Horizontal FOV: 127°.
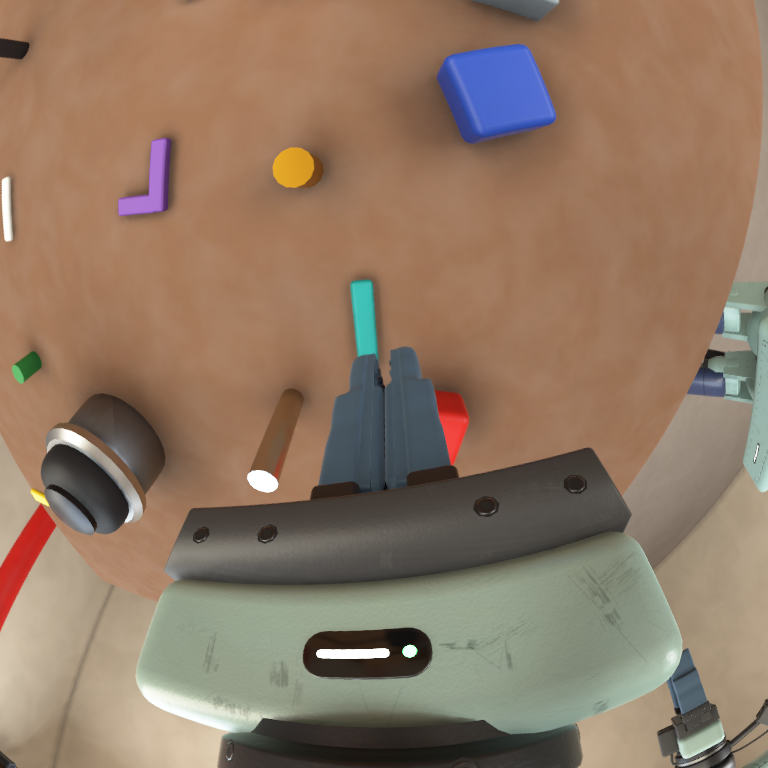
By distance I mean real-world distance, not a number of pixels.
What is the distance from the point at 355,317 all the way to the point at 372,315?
1.1 cm

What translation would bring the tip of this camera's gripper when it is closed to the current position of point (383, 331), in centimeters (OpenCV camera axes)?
(-0.3, -3.2, 7.3)

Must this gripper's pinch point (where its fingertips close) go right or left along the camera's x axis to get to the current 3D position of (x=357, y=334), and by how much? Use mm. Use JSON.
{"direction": "left", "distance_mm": 20}

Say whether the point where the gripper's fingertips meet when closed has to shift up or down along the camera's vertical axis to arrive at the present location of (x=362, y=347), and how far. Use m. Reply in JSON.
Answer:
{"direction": "up", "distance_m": 0.021}

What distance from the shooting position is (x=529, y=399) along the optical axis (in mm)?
256

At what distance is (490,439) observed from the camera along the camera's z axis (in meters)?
0.276

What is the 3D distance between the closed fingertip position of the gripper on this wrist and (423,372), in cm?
9.3

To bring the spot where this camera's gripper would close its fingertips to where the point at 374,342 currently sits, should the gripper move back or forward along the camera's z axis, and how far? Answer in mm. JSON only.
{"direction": "forward", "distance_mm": 71}

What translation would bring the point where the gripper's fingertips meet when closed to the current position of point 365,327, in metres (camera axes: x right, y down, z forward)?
(-0.014, -0.034, 0.065)

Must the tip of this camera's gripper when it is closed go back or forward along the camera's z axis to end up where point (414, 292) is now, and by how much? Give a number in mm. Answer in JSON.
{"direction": "forward", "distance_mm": 59}

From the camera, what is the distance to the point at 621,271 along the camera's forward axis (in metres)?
0.199

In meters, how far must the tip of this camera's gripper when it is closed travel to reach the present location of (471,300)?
0.097

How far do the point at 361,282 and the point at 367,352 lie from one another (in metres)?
0.048

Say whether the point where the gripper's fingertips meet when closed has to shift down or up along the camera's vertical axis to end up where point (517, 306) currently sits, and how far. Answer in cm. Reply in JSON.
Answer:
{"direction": "up", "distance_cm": 5.0}

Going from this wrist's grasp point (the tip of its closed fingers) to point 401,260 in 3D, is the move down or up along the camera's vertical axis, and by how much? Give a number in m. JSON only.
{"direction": "up", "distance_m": 0.073}

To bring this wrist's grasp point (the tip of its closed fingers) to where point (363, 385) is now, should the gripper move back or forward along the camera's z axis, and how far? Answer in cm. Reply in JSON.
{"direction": "back", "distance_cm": 2.9}

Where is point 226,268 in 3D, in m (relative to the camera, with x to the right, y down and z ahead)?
(-0.103, -0.076, 0.201)

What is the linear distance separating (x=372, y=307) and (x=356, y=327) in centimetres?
1.7

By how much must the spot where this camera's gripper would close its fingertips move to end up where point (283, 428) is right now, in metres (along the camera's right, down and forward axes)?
(-0.066, 0.031, 0.058)

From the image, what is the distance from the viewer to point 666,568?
2128mm
